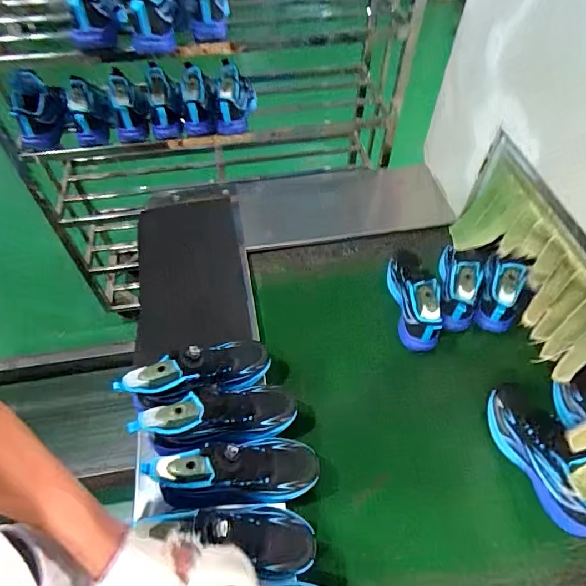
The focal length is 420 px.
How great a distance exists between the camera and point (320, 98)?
125.9cm

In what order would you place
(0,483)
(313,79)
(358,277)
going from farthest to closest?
(313,79)
(358,277)
(0,483)

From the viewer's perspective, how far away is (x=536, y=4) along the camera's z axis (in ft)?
2.407

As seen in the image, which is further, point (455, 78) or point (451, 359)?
point (455, 78)

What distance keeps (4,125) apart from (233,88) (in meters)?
0.528

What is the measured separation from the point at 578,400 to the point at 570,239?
0.288m

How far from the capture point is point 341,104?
1.204 m

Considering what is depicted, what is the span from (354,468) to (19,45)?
1122 millimetres

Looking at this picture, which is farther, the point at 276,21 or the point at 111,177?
the point at 111,177

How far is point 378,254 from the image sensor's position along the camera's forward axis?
98.4 cm

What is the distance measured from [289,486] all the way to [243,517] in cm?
8.2

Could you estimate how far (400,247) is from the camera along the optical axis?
101.9 cm

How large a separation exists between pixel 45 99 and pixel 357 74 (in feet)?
2.776

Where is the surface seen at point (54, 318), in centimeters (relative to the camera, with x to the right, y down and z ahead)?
(-93.6, 9.9, 164.9)

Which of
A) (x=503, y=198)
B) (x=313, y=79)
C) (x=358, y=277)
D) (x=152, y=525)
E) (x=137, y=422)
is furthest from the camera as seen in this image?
(x=313, y=79)

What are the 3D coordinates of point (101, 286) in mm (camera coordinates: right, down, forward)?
(-706, -26, 1550)

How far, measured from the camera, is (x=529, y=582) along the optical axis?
63.6 centimetres

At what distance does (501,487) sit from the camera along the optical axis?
736 millimetres

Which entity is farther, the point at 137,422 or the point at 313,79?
the point at 313,79

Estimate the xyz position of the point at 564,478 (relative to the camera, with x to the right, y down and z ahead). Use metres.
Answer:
(0.406, 0.278, 0.631)

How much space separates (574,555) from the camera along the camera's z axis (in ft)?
2.160

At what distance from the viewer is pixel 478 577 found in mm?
639

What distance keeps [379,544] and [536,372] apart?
0.424m
